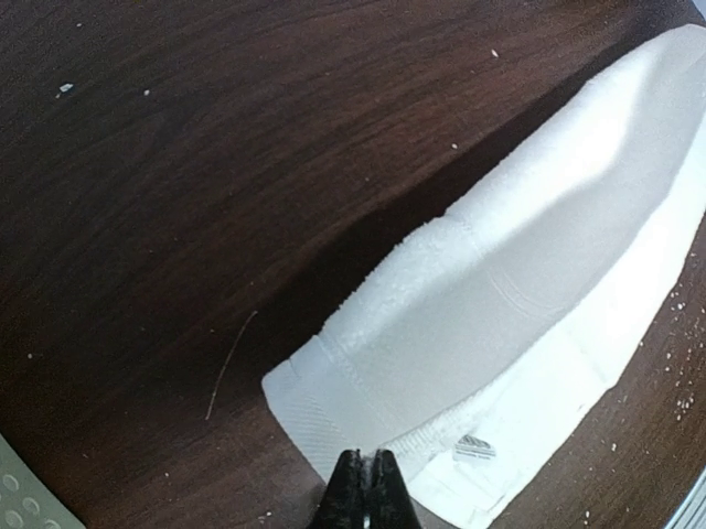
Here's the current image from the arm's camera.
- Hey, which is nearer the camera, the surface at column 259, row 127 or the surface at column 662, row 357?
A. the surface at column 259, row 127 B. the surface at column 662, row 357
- A
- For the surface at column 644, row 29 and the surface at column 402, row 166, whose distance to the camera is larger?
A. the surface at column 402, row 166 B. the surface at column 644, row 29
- B
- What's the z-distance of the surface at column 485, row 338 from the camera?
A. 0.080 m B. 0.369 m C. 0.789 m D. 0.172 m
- D
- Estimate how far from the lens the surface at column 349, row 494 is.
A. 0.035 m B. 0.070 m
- B
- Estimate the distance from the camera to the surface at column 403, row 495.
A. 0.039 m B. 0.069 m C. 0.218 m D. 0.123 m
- B
